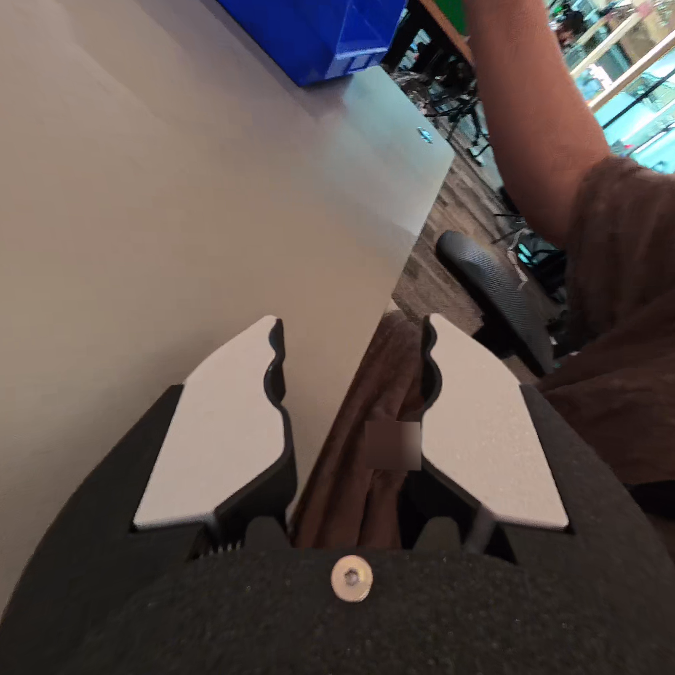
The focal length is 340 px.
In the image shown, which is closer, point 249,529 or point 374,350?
point 249,529

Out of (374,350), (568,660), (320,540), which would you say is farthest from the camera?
(374,350)

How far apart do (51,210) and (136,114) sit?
10.1cm

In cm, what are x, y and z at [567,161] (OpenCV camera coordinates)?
(22.5, -17.0, 32.0)

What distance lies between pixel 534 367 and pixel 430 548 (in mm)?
448

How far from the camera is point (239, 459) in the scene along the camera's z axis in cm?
7.2

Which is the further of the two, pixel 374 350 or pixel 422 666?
pixel 374 350

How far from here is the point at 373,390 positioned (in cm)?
27.6

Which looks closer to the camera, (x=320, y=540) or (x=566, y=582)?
(x=566, y=582)

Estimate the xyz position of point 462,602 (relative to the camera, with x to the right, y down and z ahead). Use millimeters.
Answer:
(17, 36, 45)

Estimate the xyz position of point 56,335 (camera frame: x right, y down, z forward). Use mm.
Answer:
(-115, 0, 147)

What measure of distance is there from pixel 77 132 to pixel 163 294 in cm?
10.6

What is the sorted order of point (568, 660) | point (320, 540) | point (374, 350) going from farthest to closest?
point (374, 350)
point (320, 540)
point (568, 660)

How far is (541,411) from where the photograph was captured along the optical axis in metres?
0.08

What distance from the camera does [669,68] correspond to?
170.72 inches

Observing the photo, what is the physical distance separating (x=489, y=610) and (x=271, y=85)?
425 mm

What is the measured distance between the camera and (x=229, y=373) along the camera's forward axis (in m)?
0.10

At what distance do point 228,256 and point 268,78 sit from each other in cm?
24.8

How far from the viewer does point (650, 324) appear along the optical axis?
282 millimetres

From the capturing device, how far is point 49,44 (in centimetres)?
21.5

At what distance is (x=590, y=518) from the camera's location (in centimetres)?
5.7

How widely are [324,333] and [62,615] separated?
189 millimetres

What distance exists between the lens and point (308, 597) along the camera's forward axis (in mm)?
47
